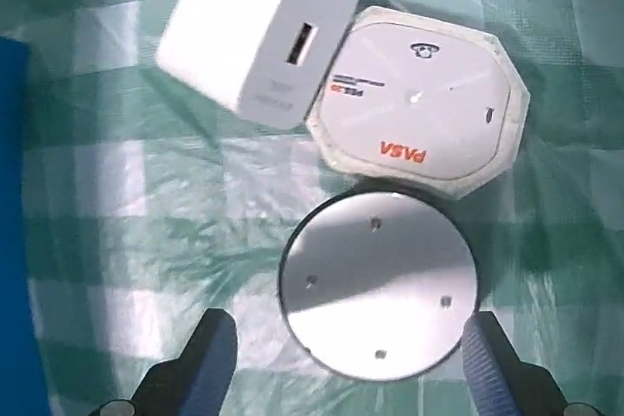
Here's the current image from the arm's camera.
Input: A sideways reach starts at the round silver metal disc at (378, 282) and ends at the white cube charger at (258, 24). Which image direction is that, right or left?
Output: Left.
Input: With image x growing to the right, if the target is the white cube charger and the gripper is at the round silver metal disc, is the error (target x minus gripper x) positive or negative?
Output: Negative.
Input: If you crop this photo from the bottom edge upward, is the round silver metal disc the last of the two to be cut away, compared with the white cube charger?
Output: No.
